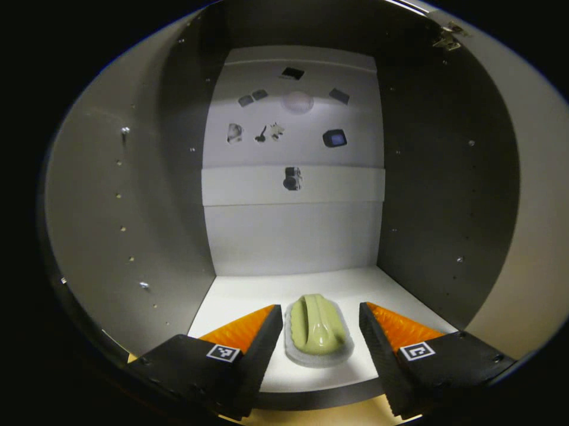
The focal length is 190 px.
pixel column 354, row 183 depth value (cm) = 33.7
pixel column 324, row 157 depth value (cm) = 33.1
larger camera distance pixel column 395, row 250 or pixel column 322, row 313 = pixel column 395, row 250
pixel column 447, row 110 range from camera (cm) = 14.2
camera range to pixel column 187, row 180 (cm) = 27.3
